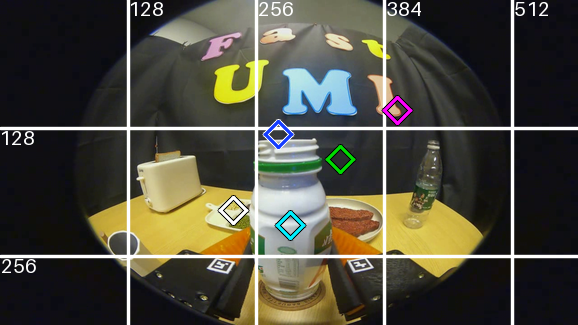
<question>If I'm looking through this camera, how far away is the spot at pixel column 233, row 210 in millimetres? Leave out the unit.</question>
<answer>360</answer>
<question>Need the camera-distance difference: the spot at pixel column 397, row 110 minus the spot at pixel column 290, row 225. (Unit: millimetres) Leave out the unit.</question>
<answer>510</answer>
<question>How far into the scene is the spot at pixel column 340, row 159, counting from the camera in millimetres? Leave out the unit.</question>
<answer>671</answer>
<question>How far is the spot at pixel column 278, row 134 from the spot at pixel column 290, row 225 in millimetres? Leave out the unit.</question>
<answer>640</answer>
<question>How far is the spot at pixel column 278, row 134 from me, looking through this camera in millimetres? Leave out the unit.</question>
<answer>675</answer>
